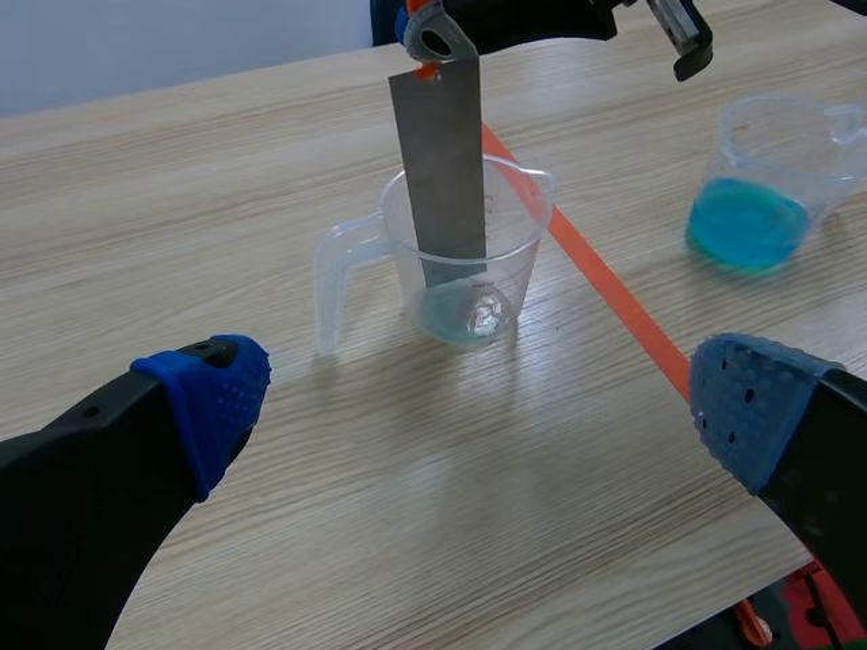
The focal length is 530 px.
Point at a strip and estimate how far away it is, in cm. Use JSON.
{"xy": [660, 348], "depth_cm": 34.3}
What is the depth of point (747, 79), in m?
0.55
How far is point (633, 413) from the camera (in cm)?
31.7
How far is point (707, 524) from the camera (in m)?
0.28
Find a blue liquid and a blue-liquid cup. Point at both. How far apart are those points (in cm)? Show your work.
Blue liquid: pixel (745, 224), depth ≈ 35.6 cm
Blue-liquid cup: pixel (790, 156), depth ≈ 37.6 cm
Offset across the image ≈ 6.9 cm
Depth offset = 37.6 - 35.6 = 2.0 cm
Straight-line distance = √(offset across the image² + depth offset²) = √(6.9² + 2.0²) = 7.2 cm
